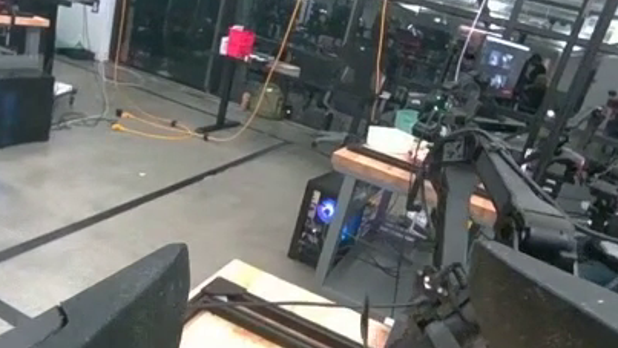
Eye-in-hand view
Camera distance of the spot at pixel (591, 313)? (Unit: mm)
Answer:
73 millimeters
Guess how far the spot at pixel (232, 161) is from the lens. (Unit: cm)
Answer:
433.3 centimeters
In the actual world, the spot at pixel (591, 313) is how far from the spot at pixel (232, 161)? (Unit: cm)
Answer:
432.2 centimeters
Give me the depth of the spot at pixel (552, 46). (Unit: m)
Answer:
4.230 meters
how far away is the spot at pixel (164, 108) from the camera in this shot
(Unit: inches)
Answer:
207.6 inches
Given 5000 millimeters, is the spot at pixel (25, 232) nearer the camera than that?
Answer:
yes
